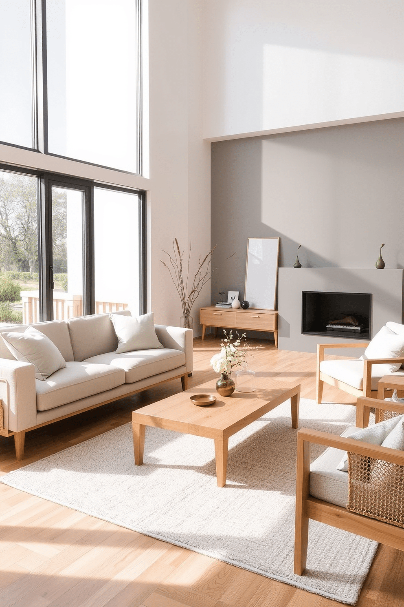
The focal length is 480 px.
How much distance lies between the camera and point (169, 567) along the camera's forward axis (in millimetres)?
2098

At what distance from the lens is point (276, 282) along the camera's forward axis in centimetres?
764

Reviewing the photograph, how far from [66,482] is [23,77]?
13.7ft

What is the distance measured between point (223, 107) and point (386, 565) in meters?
7.13

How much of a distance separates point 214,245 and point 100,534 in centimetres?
644

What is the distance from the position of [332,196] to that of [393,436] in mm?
5825

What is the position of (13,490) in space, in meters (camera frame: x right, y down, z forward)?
(-1.10, 1.09, 2.80)

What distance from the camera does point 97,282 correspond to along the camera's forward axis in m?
6.20

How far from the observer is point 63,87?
5.51m

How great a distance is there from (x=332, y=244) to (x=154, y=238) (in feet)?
8.74

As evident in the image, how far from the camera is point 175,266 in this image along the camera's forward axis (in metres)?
7.55

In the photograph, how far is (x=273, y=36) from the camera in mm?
7242

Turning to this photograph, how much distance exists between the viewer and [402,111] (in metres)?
6.33

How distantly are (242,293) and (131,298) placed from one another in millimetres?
2052

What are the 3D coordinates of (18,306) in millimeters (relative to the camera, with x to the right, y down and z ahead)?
(-1947, 37, 5082)

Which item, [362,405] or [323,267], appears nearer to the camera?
[362,405]

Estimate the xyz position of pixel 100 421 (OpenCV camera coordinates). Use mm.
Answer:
(-851, 988, 4012)

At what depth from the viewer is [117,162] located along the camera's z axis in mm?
6508

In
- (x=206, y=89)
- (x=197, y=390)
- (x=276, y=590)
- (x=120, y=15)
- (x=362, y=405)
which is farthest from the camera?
(x=206, y=89)

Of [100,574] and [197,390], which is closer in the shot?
[100,574]

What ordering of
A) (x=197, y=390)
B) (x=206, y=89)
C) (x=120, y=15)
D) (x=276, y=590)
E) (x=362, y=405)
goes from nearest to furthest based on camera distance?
(x=276, y=590), (x=362, y=405), (x=197, y=390), (x=120, y=15), (x=206, y=89)

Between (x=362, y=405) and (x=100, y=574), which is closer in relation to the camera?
(x=100, y=574)

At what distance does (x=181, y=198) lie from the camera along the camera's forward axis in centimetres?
760
